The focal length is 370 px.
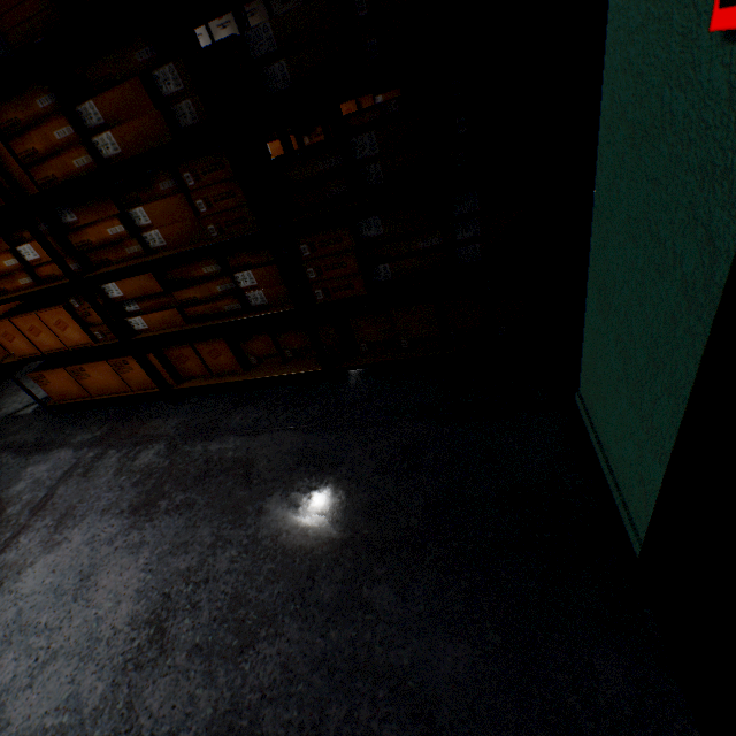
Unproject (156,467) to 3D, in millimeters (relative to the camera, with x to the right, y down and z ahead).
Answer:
(-1201, 566, 2094)

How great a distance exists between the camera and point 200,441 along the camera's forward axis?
217cm

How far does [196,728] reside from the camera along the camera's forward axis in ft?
3.60

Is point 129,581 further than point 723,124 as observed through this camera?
Yes

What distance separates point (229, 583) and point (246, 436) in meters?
0.81

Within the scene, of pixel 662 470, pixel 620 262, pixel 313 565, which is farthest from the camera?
pixel 313 565

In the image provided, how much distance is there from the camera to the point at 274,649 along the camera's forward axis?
1.20 meters

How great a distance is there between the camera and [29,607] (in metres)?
1.60

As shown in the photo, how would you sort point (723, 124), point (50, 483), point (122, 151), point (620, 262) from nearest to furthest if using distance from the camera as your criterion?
point (723, 124) → point (620, 262) → point (122, 151) → point (50, 483)

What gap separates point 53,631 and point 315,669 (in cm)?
116

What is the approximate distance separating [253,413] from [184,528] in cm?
73

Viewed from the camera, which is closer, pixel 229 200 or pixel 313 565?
pixel 313 565

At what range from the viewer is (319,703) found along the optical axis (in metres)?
1.06

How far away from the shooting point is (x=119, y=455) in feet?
7.50

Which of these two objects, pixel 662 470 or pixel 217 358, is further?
pixel 217 358

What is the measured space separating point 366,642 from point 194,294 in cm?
183

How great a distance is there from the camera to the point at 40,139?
1650 mm

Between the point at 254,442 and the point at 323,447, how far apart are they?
0.44m

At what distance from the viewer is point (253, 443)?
202 cm

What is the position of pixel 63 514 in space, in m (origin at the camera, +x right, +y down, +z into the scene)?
(-1.66, 0.80, 2.01)

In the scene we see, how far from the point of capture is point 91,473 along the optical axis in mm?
2227

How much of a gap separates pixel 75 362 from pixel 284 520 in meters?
2.13

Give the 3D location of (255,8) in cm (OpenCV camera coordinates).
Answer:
(-85, -271, 278)
